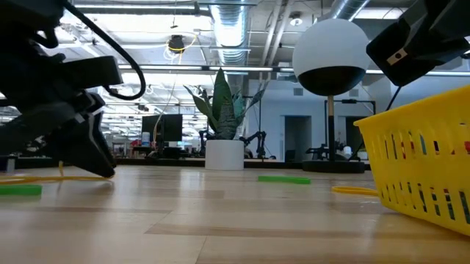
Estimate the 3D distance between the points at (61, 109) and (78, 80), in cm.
6.8
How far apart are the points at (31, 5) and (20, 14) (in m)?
0.014
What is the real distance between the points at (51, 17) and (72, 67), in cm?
5.6
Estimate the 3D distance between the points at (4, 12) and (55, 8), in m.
0.035
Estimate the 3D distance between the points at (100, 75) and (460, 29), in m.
0.308
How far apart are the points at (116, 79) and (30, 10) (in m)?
0.093
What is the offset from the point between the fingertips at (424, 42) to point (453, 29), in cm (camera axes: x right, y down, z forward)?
0.9, -0.4, -1.1
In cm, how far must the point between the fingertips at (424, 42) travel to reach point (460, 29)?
1.8
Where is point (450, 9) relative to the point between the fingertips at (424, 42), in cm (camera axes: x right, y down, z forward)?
0.9, -1.7, -0.9
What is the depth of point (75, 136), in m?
0.260
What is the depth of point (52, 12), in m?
0.197
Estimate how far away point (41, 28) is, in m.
0.215
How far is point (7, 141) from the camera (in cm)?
18.7
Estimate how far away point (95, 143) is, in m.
0.271
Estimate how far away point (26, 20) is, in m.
0.195
